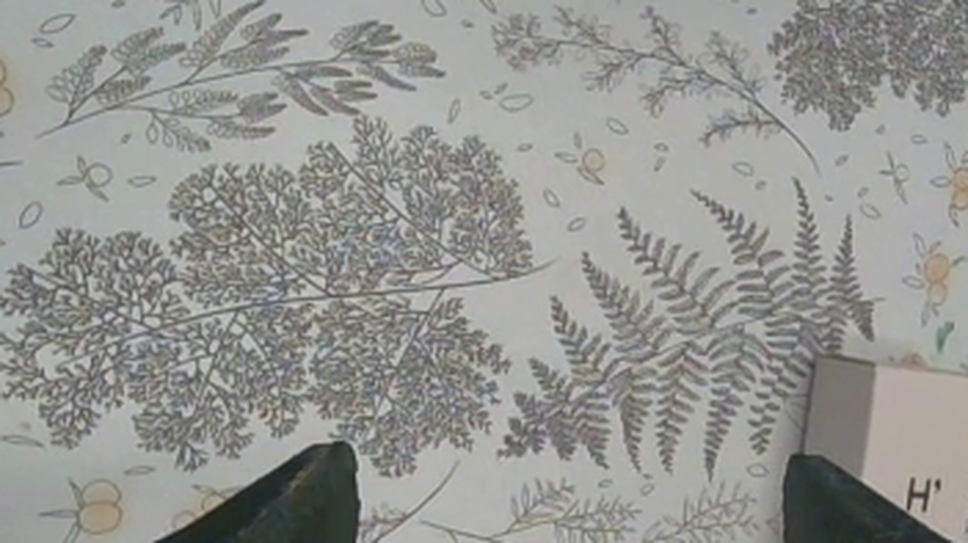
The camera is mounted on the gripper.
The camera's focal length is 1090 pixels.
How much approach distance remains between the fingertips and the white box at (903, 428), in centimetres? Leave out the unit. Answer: 13.9
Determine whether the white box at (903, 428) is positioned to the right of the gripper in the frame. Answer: yep
